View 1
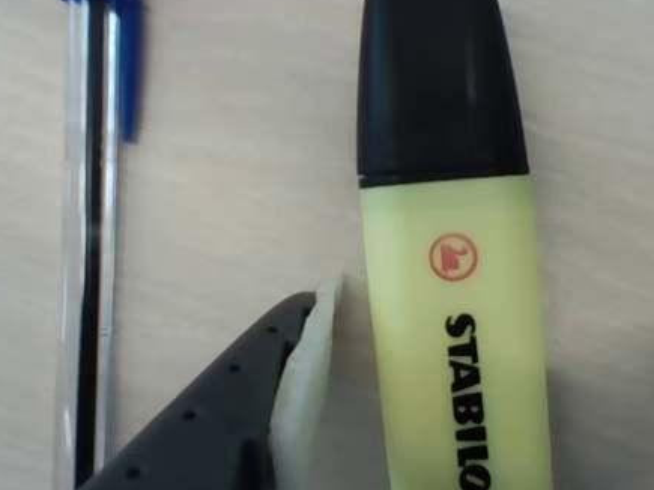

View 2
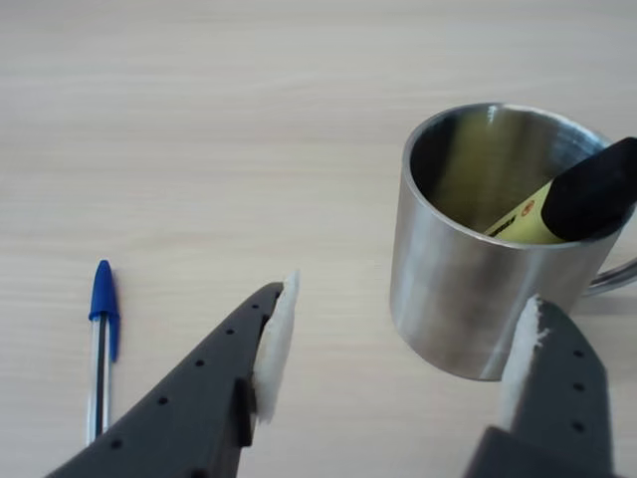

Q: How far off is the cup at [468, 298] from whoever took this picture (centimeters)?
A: 15.9 centimetres.
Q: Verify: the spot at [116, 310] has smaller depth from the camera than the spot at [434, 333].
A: Nope.
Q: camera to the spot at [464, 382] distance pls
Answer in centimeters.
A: 20.3 centimetres.
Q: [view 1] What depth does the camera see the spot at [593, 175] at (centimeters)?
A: 11.2 centimetres.
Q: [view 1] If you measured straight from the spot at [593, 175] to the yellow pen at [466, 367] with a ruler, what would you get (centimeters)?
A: 5.0 centimetres.
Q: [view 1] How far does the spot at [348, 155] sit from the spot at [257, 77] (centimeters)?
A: 2.7 centimetres.
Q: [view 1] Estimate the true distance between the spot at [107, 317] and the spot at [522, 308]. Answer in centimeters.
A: 9.4 centimetres.
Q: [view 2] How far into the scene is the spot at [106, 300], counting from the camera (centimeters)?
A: 22.7 centimetres.
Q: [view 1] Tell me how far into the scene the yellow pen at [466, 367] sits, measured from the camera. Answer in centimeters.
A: 9.9 centimetres.
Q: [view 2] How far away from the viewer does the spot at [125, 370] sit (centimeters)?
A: 21.1 centimetres.
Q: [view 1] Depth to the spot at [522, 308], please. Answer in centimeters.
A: 9.9 centimetres.
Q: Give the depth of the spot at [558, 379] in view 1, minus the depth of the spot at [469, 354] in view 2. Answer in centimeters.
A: -7.1 centimetres.
